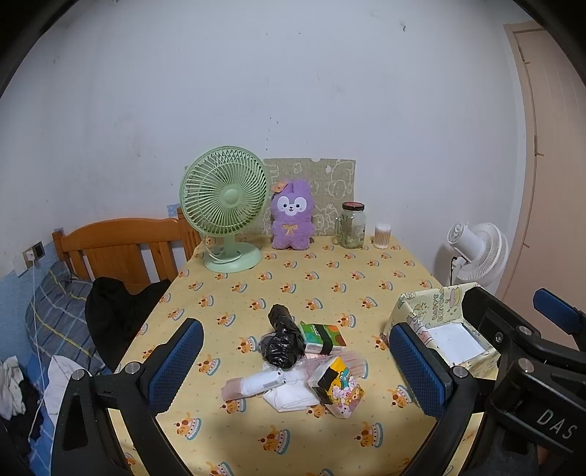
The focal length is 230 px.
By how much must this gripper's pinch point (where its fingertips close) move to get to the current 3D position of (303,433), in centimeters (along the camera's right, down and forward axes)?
(1.0, 18.5, 8.6)

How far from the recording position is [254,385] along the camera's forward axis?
25.7cm

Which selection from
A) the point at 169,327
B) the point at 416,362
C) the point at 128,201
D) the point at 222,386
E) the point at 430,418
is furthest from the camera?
the point at 128,201

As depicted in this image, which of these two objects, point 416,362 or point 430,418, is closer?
point 416,362

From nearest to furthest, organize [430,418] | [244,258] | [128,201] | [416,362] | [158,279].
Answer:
1. [416,362]
2. [430,418]
3. [244,258]
4. [128,201]
5. [158,279]

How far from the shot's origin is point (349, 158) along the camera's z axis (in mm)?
709

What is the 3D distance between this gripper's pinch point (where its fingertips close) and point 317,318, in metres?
0.308

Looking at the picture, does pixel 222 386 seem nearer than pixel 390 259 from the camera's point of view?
Yes

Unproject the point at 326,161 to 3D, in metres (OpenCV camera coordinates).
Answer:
(0.104, -0.321, 0.712)

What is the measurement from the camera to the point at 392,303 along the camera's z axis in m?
0.454

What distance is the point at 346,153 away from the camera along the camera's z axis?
702mm

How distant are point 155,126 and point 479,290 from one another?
3.045 ft

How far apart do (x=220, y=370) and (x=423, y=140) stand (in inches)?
37.04

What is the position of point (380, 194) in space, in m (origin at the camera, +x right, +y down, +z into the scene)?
(0.312, -0.227, 0.767)

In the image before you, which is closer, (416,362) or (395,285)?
(416,362)

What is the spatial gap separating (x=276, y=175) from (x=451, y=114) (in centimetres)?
77.2

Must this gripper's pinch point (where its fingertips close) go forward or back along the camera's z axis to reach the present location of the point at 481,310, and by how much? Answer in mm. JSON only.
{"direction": "back", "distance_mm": 49}

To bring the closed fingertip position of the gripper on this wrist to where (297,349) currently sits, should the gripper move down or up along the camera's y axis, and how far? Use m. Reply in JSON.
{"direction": "down", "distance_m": 0.090}

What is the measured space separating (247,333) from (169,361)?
332mm

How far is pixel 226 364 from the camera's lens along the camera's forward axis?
319mm

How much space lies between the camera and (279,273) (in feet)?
1.902

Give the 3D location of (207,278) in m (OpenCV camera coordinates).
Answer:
(-0.232, 0.058, 0.558)

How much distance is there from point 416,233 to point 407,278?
1.289 ft

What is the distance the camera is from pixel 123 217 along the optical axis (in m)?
0.728

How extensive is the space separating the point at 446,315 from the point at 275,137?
2.268 feet

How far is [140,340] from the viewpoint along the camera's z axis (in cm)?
33.9

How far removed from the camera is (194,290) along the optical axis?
1.664 feet
